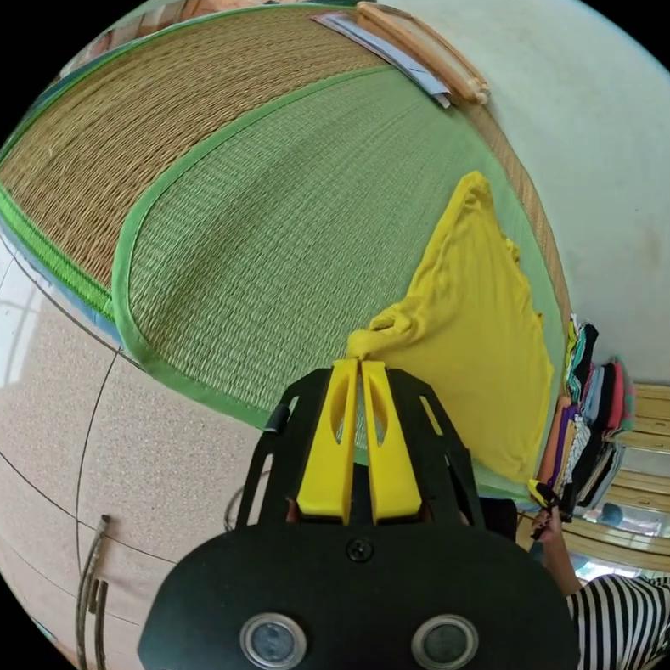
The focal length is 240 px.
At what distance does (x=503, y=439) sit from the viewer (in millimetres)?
363

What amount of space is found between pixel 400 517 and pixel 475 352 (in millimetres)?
306

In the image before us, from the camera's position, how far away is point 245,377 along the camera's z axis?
16.8cm

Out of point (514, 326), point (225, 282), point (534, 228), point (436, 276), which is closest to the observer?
point (225, 282)

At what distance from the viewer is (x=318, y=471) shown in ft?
0.218

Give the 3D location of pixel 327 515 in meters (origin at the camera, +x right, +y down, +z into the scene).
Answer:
(-0.003, 0.050, 0.055)

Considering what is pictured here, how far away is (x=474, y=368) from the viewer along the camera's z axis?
29.8 centimetres

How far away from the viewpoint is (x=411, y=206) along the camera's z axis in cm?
27.4

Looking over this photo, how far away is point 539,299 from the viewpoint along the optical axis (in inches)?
20.46

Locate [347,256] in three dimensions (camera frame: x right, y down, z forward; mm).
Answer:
(11, -73, 221)

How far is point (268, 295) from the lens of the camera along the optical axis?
18.1cm

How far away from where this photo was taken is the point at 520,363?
392mm

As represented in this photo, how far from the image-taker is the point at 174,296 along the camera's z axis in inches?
5.61

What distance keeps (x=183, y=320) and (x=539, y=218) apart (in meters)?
1.031

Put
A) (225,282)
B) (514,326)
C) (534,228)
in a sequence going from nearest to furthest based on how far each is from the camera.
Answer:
(225,282)
(514,326)
(534,228)

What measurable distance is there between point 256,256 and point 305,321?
0.064 m

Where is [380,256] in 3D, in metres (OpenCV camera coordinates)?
(0.045, -0.083, 0.242)

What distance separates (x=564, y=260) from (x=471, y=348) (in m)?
1.058

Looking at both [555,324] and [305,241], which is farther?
[555,324]

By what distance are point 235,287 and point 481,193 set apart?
1.295 feet

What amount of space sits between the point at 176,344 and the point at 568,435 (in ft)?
3.762

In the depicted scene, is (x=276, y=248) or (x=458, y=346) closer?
(x=276, y=248)
